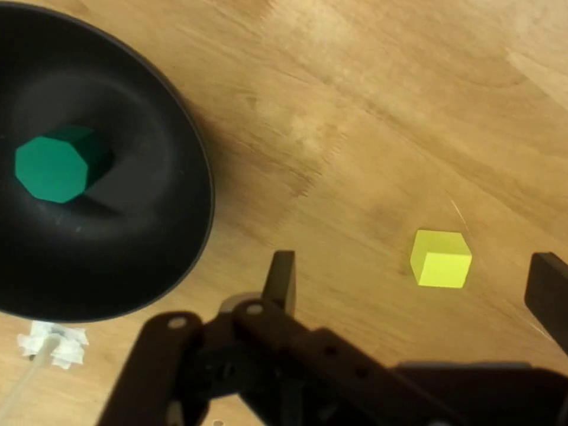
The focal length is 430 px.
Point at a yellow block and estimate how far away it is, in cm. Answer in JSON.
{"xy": [441, 261], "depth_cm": 30.8}
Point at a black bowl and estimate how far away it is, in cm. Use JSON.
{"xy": [146, 257], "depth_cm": 28.4}
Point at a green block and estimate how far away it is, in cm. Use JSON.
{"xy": [55, 165], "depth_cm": 24.2}
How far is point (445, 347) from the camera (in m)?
0.38
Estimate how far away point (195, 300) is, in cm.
33.4
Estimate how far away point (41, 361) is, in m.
0.32
